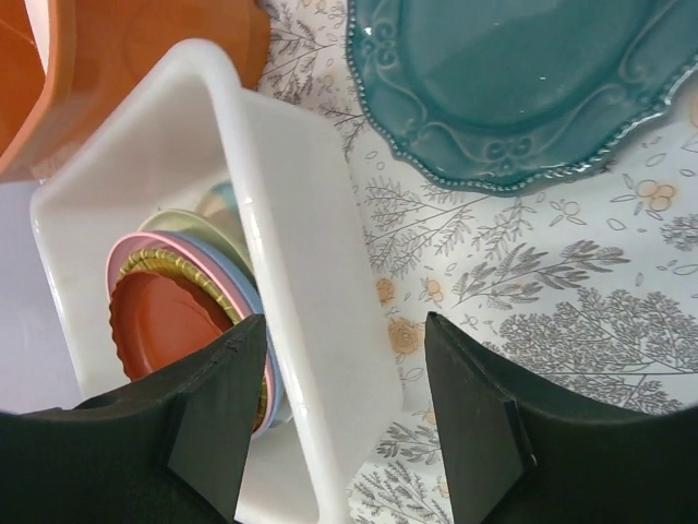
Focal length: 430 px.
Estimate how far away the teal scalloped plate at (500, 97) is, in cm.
23.6
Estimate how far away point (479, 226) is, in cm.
27.8
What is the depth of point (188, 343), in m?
0.361
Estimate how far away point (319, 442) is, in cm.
23.1
